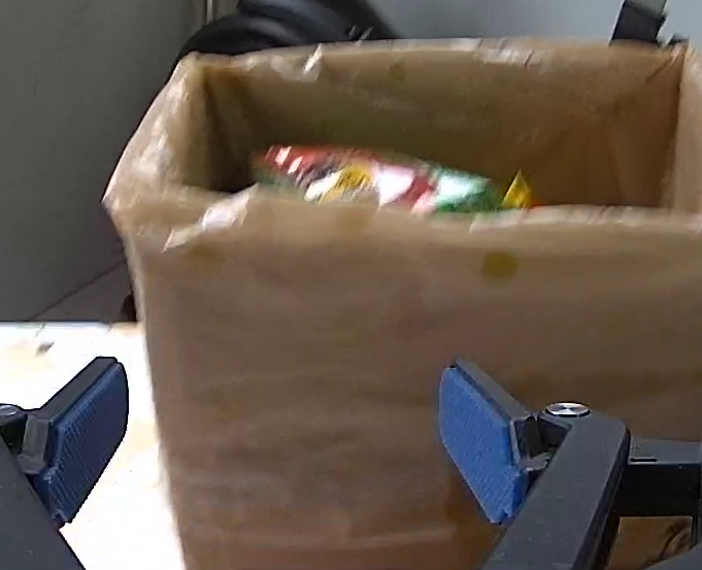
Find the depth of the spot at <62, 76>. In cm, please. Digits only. 115.6
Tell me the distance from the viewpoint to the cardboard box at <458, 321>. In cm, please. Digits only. 21.8
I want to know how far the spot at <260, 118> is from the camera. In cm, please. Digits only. 37.6
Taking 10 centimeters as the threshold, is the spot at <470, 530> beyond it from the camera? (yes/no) yes
